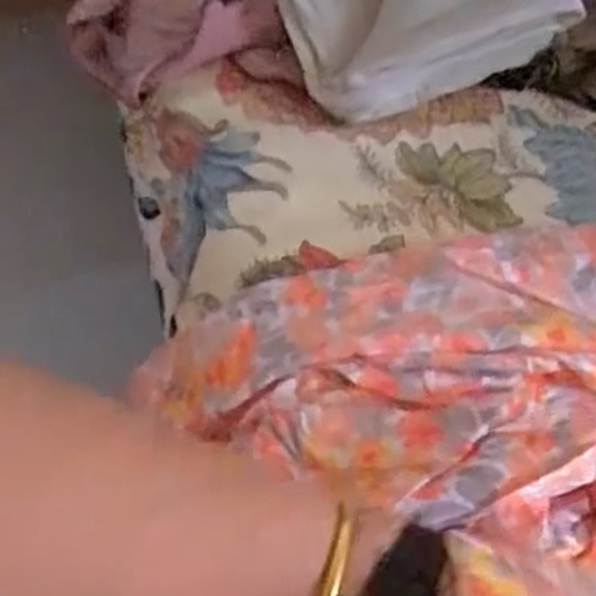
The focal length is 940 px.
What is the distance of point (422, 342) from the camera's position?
433mm

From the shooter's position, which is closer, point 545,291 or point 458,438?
point 458,438

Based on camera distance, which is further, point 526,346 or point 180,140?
point 180,140

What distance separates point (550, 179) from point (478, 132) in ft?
0.159

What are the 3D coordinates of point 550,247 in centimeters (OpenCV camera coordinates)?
(12.8, -2.6, 47.0)

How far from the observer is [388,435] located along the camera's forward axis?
15.77 inches

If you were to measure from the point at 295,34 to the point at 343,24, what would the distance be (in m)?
0.061

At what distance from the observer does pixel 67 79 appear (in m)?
0.639

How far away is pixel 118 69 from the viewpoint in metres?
0.631

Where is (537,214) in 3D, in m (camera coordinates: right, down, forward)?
(0.131, -0.046, 0.507)

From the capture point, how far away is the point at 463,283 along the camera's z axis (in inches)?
18.11

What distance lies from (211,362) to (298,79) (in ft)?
0.664

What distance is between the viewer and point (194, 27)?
0.597 meters

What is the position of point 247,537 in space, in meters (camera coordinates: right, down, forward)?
(-0.015, 0.073, 0.295)

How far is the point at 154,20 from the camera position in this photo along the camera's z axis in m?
0.615

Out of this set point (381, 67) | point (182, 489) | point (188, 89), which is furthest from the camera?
point (188, 89)

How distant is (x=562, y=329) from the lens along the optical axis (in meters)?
0.436

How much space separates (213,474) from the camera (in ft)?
0.962

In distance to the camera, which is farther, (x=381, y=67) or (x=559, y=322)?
(x=381, y=67)

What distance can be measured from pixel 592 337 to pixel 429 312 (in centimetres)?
7.7

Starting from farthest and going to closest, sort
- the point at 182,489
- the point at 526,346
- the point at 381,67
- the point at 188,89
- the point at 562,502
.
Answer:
the point at 188,89 > the point at 381,67 > the point at 526,346 > the point at 562,502 > the point at 182,489

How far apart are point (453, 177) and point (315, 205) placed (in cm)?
8.0

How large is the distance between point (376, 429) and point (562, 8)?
10.53 inches
